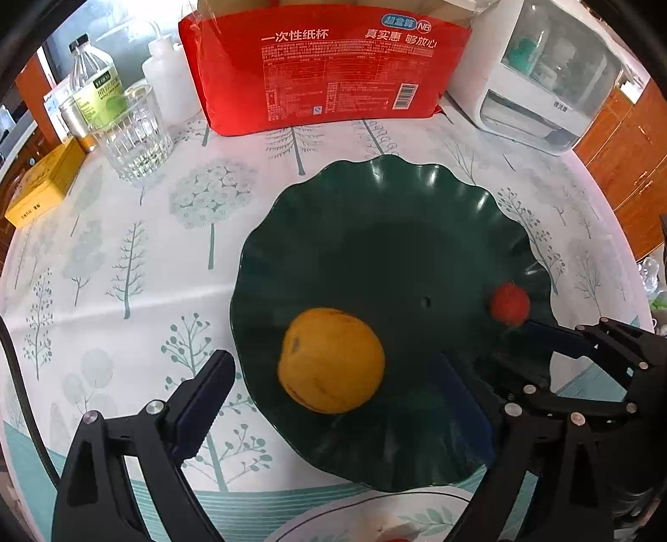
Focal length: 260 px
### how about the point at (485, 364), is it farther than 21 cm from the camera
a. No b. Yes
a

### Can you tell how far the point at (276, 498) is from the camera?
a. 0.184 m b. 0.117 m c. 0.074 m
b

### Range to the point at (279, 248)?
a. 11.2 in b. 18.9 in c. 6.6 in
c

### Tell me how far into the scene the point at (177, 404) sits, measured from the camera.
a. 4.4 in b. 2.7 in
b

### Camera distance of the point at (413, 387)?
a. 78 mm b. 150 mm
b

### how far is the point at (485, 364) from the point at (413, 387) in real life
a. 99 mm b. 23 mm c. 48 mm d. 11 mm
c

